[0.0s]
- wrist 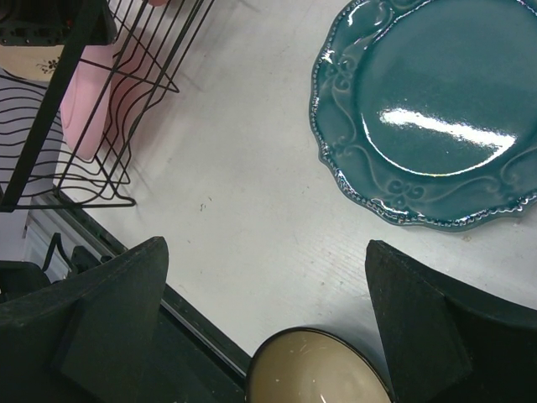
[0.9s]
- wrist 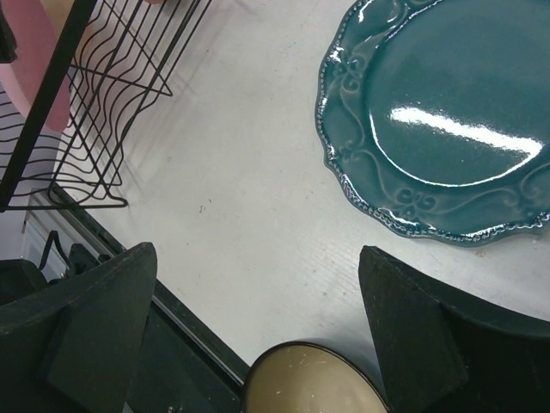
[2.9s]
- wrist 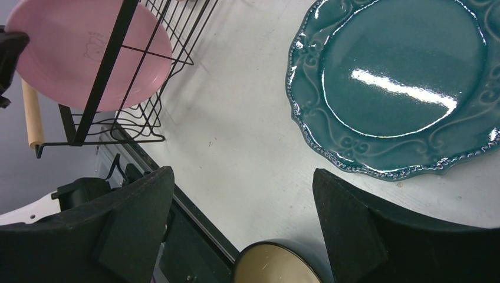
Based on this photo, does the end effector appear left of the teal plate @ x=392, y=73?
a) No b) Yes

b

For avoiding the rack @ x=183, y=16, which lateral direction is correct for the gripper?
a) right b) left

a

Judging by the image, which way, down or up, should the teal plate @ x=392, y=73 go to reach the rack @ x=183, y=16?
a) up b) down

a

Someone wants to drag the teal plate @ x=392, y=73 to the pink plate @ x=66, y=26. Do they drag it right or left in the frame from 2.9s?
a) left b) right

a

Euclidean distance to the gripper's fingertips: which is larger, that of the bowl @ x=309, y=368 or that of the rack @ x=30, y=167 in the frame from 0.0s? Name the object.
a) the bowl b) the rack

b

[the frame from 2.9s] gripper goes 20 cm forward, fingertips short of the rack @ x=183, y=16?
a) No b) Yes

b

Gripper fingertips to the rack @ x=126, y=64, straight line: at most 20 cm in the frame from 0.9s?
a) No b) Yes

a

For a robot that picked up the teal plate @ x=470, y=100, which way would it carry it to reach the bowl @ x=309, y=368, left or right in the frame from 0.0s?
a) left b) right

a

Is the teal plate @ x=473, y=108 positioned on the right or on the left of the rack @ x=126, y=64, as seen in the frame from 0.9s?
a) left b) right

b

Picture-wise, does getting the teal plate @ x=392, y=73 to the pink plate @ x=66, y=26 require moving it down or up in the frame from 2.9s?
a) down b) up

b

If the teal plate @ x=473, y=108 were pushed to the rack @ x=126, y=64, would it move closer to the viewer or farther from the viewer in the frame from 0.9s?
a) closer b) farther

b

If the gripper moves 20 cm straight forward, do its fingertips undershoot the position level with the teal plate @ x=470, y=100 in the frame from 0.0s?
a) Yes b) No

b

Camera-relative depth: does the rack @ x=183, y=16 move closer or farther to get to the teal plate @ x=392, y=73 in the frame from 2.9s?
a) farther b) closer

b

